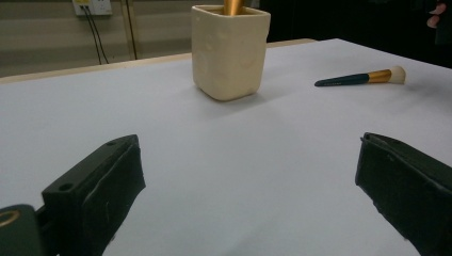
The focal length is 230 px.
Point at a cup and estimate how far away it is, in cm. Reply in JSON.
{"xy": [228, 36], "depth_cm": 26.1}
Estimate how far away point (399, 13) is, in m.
0.89
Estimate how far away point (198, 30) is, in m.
0.29
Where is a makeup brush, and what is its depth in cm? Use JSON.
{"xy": [391, 76], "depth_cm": 40.0}
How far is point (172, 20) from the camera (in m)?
1.45
